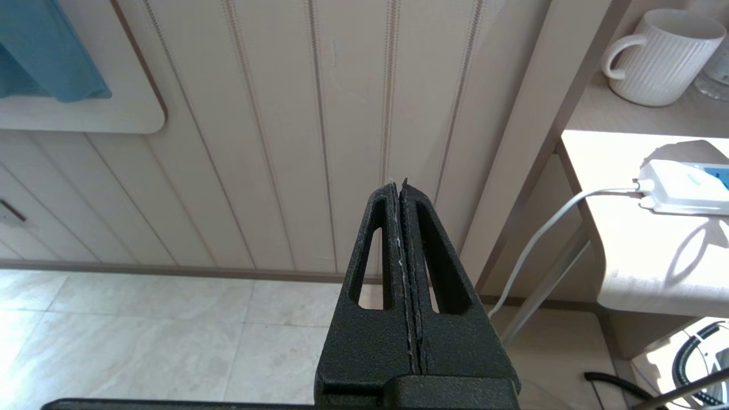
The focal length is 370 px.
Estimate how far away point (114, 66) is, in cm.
67.7
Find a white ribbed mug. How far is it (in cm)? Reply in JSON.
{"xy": [658, 57], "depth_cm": 46.0}
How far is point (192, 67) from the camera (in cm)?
68.1
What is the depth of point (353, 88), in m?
0.678
